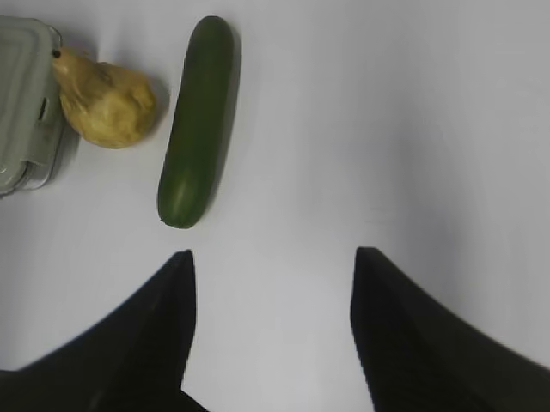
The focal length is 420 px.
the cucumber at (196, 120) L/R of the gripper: left
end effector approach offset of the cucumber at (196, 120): 0.222 m
